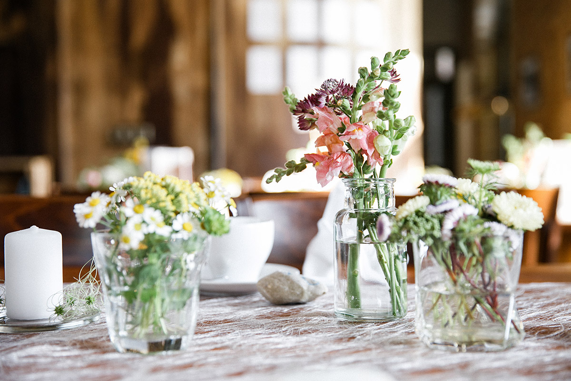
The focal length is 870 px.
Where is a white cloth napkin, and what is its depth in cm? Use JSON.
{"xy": [325, 240], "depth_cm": 102.5}
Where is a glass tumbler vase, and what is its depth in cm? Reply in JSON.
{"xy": [469, 292], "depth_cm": 70.3}
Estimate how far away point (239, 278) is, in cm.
93.8
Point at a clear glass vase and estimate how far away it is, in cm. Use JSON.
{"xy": [368, 255], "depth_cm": 80.0}
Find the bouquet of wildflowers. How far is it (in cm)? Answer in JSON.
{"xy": [357, 157], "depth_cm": 79.3}
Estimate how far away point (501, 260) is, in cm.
69.9
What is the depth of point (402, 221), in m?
0.705
